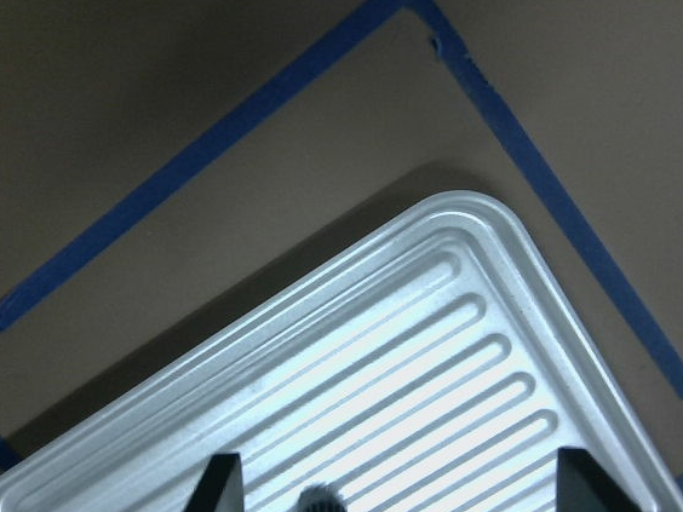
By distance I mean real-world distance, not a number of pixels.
distance between point (x=21, y=511) and point (x=156, y=324) = 0.100 m
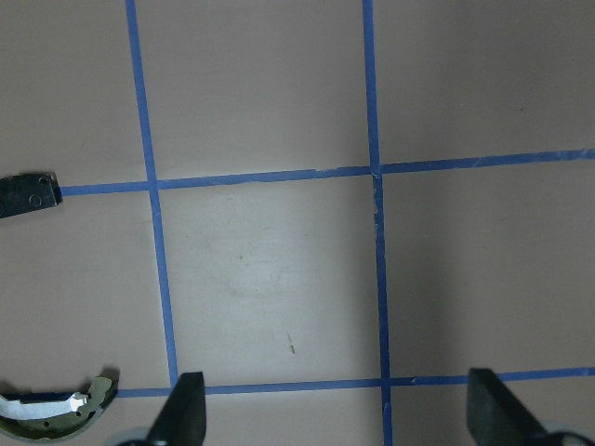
distance between point (x=400, y=78) and point (x=34, y=398) = 0.551 m
